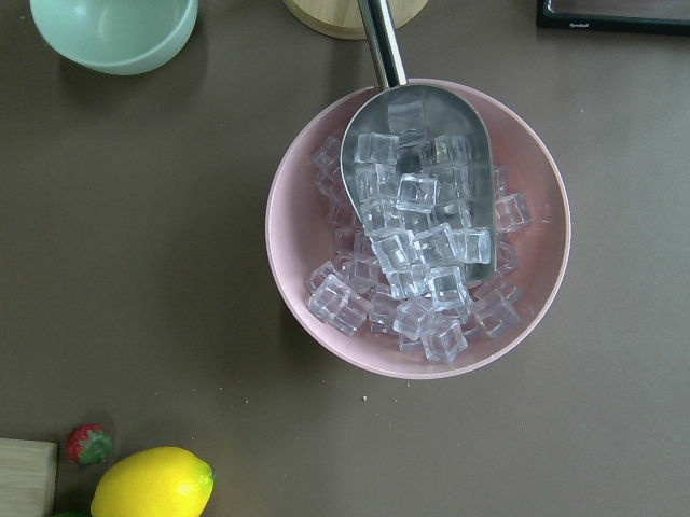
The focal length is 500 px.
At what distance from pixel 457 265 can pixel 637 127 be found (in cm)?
22.9

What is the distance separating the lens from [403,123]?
34.0 cm

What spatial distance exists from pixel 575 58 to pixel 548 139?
76 millimetres

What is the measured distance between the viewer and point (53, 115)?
448 millimetres

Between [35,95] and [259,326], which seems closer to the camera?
[259,326]

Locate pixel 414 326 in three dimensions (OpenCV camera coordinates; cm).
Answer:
(4.6, 4.8, 33.9)

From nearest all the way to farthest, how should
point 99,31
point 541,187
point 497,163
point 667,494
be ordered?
1. point 541,187
2. point 497,163
3. point 667,494
4. point 99,31

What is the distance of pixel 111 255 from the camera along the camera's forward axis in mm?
433

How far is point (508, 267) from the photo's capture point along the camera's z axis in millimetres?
374

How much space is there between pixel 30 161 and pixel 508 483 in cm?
49.5

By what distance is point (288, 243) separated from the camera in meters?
0.357

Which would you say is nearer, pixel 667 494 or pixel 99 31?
pixel 667 494

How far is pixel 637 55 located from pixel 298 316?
1.217ft

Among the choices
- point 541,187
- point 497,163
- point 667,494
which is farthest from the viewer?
point 667,494

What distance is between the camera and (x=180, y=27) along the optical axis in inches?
15.42

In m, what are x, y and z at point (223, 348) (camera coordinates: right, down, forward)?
(-0.104, 0.078, 0.422)

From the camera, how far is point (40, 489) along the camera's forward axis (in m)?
0.403

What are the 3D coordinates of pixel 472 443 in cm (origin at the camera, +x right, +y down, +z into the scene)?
(10.3, 15.2, 40.7)

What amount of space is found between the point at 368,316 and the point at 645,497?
0.888 ft

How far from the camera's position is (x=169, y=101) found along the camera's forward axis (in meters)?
0.444

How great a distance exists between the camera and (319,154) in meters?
0.365

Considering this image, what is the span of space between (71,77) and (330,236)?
0.281m

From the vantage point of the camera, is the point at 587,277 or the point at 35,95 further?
the point at 35,95
